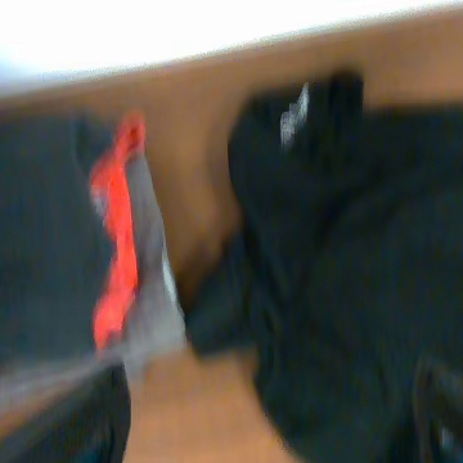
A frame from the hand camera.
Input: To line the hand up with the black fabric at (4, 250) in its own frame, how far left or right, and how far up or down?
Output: Go 24.0 cm left and 10.3 cm down.
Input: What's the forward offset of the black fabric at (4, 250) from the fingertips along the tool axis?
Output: 25.0 cm along the approach axis.
